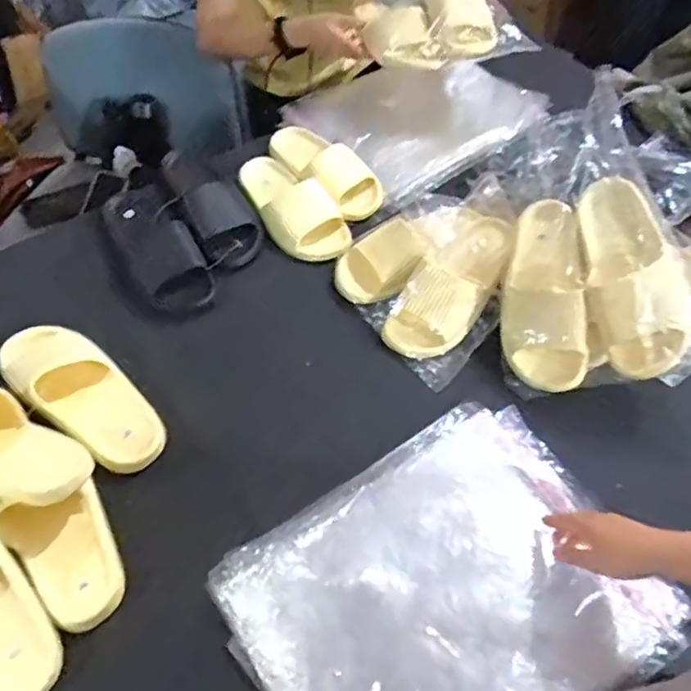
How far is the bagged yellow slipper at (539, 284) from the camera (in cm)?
79.9
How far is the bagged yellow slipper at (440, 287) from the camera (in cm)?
85.2
